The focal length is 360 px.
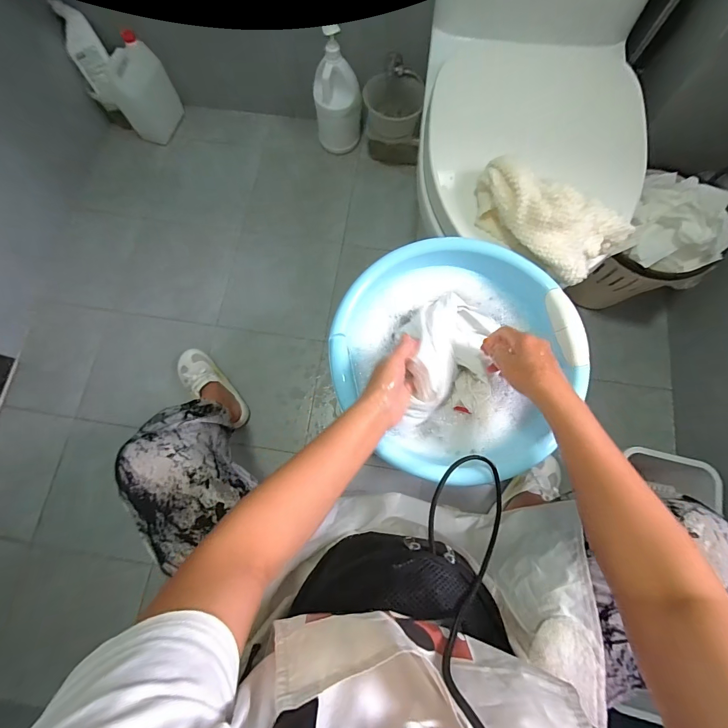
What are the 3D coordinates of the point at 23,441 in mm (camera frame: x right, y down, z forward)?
(-863, 196, 915)

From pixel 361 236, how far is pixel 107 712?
103.3 centimetres

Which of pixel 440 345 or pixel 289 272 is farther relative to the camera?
pixel 289 272

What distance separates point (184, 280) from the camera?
1.044 m

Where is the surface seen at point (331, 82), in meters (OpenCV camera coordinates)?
(-0.084, -0.730, 0.937)

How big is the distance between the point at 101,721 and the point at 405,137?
1.166m

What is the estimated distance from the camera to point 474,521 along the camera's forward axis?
2.030ft

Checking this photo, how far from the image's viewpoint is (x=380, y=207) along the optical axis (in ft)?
3.492

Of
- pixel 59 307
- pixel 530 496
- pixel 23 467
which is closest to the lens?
pixel 530 496

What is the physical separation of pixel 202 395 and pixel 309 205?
638 mm

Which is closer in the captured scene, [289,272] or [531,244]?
[531,244]

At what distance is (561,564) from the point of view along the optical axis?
0.438 metres

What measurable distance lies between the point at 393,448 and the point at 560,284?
1.145 ft

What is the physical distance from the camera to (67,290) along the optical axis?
102.0 cm

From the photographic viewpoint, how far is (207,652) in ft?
0.691

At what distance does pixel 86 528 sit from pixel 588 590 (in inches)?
43.10

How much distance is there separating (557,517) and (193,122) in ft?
4.702

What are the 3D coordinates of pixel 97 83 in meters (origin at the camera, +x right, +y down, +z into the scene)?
(-0.785, -0.827, 1.064)

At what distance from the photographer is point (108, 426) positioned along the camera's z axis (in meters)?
0.938

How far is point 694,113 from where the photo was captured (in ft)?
2.432

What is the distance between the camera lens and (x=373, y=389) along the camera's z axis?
416 millimetres

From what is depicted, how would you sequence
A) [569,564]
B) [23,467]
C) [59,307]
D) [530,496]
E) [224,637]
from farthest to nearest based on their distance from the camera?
[59,307], [23,467], [530,496], [569,564], [224,637]
